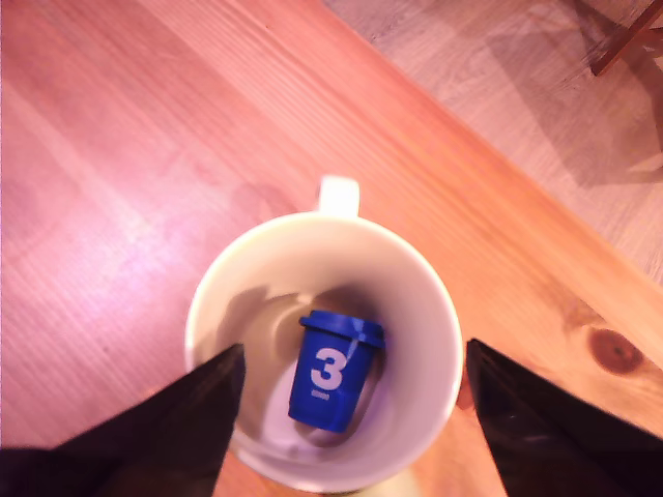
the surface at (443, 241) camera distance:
243 mm
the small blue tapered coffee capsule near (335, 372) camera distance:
173 mm
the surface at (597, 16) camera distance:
1431 mm
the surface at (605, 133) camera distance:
1268 mm
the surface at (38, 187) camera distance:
217 mm
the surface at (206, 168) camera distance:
235 mm
